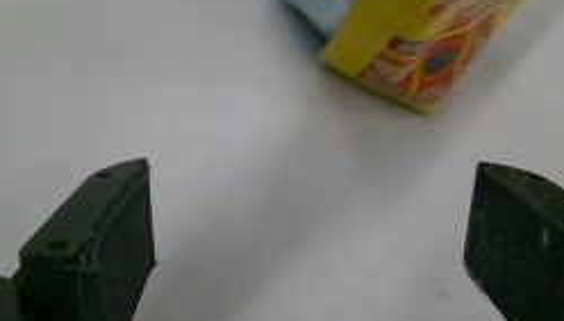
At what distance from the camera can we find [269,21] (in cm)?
18.4

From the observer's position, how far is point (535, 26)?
8.87 inches

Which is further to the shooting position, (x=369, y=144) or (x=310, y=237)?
(x=369, y=144)

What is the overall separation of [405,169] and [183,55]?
85mm

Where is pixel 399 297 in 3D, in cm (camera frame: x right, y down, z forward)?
(3.6, 4.2, 15.0)

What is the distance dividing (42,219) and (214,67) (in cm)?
7.4

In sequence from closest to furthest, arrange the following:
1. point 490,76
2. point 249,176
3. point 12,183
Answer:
1. point 12,183
2. point 249,176
3. point 490,76

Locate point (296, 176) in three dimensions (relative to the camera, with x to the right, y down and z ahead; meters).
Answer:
(0.005, 0.005, 0.159)

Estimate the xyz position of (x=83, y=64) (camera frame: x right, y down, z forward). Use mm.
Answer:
(-63, -30, 154)

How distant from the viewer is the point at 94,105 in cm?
14.9

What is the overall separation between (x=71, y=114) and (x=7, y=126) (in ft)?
0.058

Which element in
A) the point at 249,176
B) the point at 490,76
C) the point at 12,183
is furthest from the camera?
the point at 490,76

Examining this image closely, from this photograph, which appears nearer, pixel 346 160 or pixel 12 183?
pixel 12 183

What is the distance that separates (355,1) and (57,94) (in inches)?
3.58

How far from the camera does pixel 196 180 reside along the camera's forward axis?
0.148m

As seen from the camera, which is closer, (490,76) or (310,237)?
(310,237)

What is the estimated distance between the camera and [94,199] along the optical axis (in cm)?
8.1

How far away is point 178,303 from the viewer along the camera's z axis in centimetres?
13.1

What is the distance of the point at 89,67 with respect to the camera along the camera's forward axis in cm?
15.5

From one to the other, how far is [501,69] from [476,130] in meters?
0.036

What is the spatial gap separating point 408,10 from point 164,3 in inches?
3.54

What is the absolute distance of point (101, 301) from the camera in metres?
0.071

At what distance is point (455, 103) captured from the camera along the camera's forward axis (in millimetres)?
192
